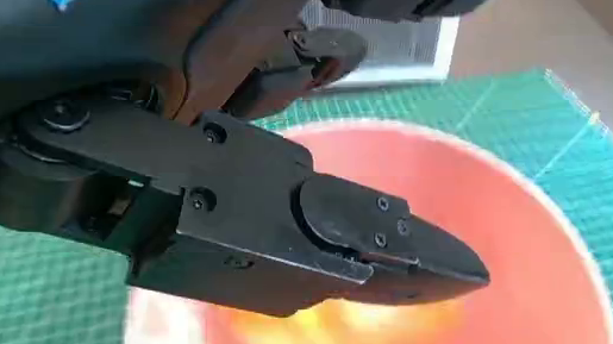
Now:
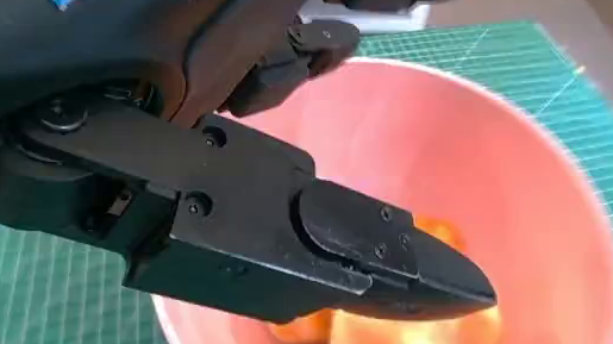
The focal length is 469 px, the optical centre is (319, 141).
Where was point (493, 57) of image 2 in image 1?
[502, 108]
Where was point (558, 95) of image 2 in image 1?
[571, 145]
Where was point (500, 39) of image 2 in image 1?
[510, 90]
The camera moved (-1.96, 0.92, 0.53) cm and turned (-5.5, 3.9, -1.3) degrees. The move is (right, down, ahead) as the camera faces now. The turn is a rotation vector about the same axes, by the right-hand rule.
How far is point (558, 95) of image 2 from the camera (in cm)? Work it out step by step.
Same point in image 1: (571, 145)
Lens distortion: small
Without the rotation = (571, 145) rotated by (5.5, -3.9, 1.3) degrees = (532, 106)
Disparity in x = 532 - 558 = -26 px
Pixels from centre = 532 - 319 = 213 px
Depth = (focal length * move right - pixels from centre * move ahead) / disparity = (469 * (-1.96) - 213 * 0.53) / (-26) = (-919.24 - 112.89) / (-26) = -1032.13 / (-26) = 39.7 cm
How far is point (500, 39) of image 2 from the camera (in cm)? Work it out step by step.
Same point in image 1: (510, 90)
Lens distortion: small
Without the rotation = (510, 90) rotated by (5.5, -3.9, 1.3) degrees = (478, 50)
Disparity in x = 478 - 500 = -22 px
Pixels from centre = 478 - 319 = 159 px
Depth = (focal length * move right - pixels from centre * move ahead) / disparity = (469 * (-1.96) - 159 * 0.53) / (-22) = (-919.24 - 84.27) / (-22) = -1003.51 / (-22) = 45.6 cm
